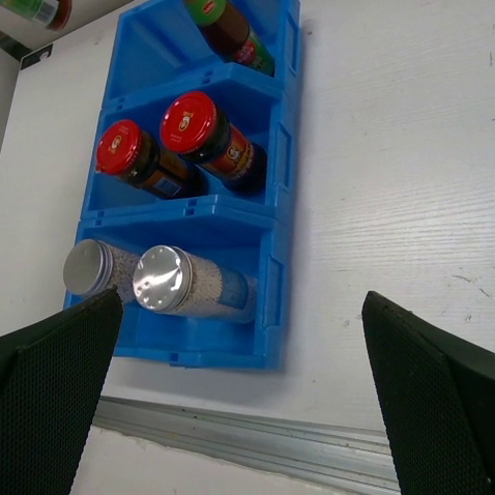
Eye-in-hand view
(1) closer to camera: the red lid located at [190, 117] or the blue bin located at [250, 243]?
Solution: red lid
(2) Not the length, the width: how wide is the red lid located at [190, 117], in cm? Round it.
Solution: 7
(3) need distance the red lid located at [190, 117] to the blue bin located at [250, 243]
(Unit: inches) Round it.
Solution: 6
